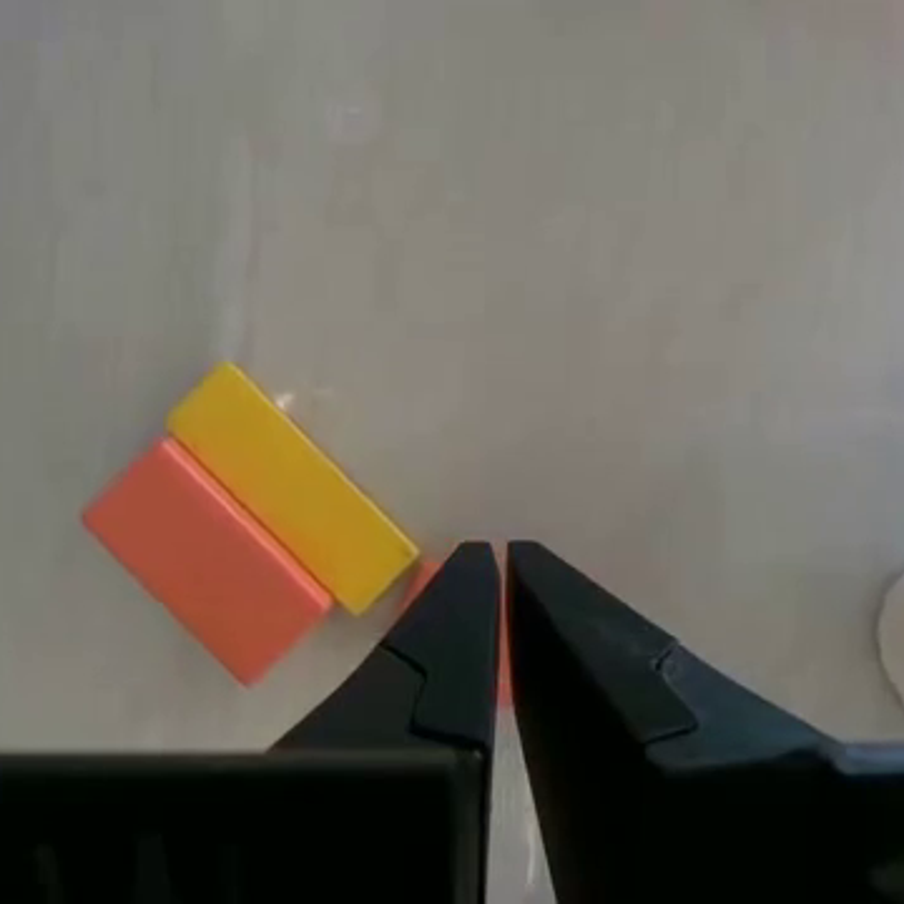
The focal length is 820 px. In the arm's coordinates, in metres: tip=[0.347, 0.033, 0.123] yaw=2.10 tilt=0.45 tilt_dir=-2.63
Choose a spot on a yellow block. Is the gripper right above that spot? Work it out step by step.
Yellow block: pixel (229, 425)
Going straight down, the gripper lands at: (472, 547)
Offset right in the picture ≈ -0.066 m
Offset up in the picture ≈ 0.033 m
Picture right, in the arm's axes = (cos(yaw), sin(yaw)) = (cos(2.10), sin(2.10)) = (-0.505, 0.863)
Picture up, in the arm's axes = (-sin(yaw), cos(yaw)) = (-0.863, -0.505)
Move = offset right * picture right + offset up * picture up = -0.066 * (-0.505, 0.863) + 0.033 * (-0.863, -0.505) = (0.005, -0.074) m
Goal = tip + move = (0.347, 0.033) + (0.005, -0.074) = (0.352, -0.041) m
Length of the move = sqrt(0.005^2 + (-0.074)^2) = 0.074 m
Lined up (within 0.02 m)? 0.074 >= 0.02, so no
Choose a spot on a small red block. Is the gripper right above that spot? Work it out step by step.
Small red block: pixel (184, 538)
Going straight down, the gripper lands at: (472, 547)
Offset right in the picture ≈ -0.074 m
Offset up in the picture ≈ 0.003 m
Picture right, in the arm's axes = (cos(yaw), sin(yaw)) = (cos(2.10), sin(2.10)) = (-0.505, 0.863)
Picture up, in the arm's axes = (-sin(yaw), cos(yaw)) = (-0.863, -0.505)
Move = offset right * picture right + offset up * picture up = -0.074 * (-0.505, 0.863) + 0.003 * (-0.863, -0.505) = (0.035, -0.065) m
Goal = tip + move = (0.347, 0.033) + (0.035, -0.065) = (0.382, -0.032) m
Length of the move = sqrt(0.035^2 + (-0.065)^2) = 0.074 m
Lined up (within 0.02 m)? 0.074 >= 0.02, so no
